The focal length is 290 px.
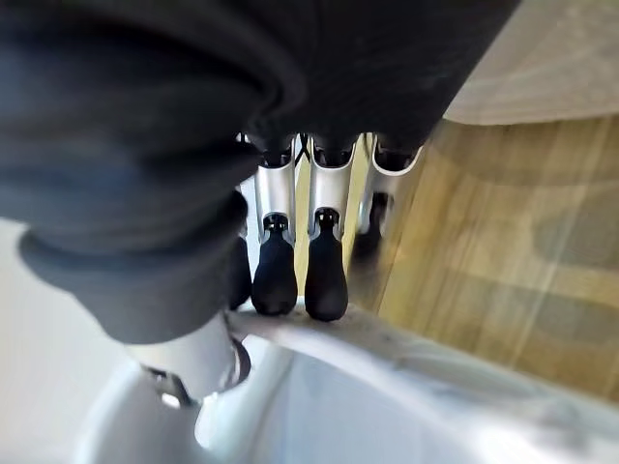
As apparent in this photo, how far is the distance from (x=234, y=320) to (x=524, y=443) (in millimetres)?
93

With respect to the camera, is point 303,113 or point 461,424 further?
point 461,424

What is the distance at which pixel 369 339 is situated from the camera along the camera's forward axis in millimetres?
115

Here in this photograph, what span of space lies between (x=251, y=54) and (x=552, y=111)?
0.269 ft

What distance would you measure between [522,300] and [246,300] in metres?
0.09

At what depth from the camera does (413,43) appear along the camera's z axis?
0.05 metres

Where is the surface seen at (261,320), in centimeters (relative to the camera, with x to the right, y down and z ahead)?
(-1.3, 2.5, 9.4)

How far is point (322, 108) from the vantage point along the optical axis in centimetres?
6.6

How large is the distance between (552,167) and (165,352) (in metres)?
0.12

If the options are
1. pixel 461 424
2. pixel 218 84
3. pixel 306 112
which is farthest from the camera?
pixel 461 424

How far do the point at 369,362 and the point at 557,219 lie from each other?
7.3cm

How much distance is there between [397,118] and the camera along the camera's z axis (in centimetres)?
7.4

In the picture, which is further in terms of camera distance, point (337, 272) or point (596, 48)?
point (337, 272)

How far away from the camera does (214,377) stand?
7.8 centimetres

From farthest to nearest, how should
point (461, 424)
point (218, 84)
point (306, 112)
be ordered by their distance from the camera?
point (461, 424) → point (306, 112) → point (218, 84)

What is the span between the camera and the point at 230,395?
0.422ft

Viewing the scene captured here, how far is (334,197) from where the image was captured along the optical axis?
107mm

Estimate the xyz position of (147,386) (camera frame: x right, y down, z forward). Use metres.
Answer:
(-0.052, 0.048, 0.098)

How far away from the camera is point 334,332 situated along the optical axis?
10.1 centimetres

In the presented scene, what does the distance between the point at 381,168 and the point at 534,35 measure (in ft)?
0.17

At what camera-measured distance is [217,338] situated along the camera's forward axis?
2.83 inches

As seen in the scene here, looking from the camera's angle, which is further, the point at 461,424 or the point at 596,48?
the point at 461,424

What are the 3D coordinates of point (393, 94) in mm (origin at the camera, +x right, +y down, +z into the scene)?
(20, -33, 64)
